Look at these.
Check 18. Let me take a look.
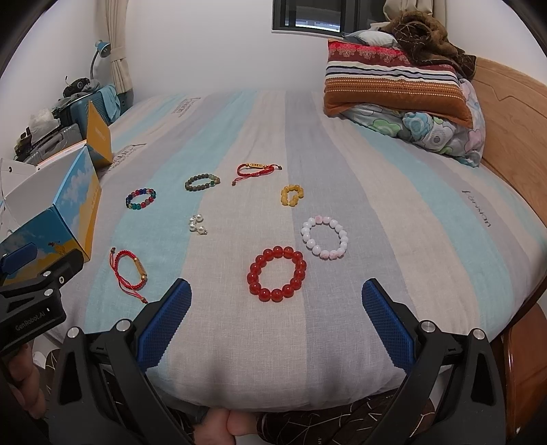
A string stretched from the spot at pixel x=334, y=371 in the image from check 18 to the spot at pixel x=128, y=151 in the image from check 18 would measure 31 inches.
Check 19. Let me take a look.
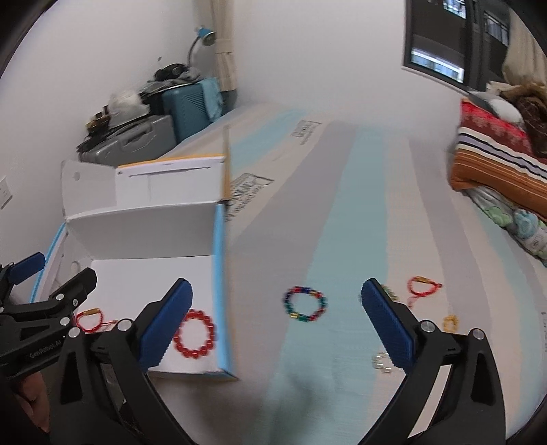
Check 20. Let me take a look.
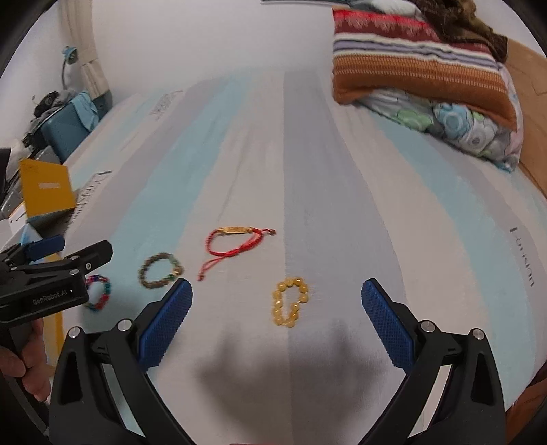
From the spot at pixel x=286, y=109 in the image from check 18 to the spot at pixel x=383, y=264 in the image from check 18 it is 32 inches.
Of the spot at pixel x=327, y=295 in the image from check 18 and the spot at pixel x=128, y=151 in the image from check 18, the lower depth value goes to the spot at pixel x=327, y=295 in the image from check 18.
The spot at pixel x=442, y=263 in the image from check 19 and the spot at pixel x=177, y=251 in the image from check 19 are 22 inches apart.
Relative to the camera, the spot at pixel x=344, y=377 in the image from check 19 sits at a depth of 9 inches.
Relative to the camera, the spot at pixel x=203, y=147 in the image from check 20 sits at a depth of 18 inches.
